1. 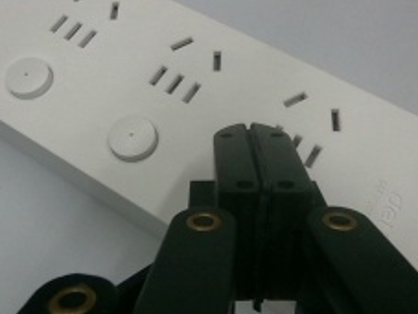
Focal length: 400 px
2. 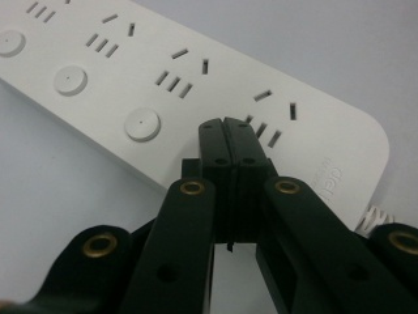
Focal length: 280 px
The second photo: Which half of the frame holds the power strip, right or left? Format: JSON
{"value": "left"}
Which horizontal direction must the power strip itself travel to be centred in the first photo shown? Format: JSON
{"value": "right"}
